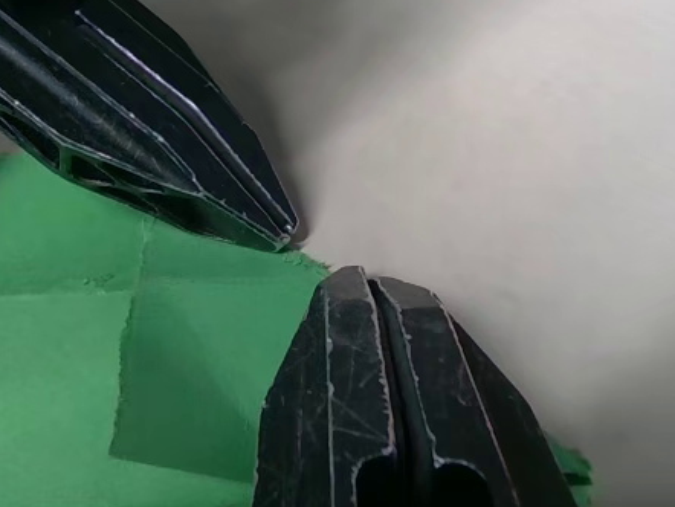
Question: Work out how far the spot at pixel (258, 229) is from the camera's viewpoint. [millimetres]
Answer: Somewhere near 103 millimetres.

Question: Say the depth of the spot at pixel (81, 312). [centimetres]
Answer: About 10.6 centimetres.

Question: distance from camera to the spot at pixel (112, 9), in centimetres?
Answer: It's roughly 10.3 centimetres from the lens.

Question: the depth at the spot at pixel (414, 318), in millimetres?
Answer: Maybe 76 millimetres.

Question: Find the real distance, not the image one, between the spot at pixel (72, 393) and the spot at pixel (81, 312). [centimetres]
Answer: Roughly 1.5 centimetres in a straight line.

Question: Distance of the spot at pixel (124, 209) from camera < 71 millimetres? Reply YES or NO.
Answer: NO

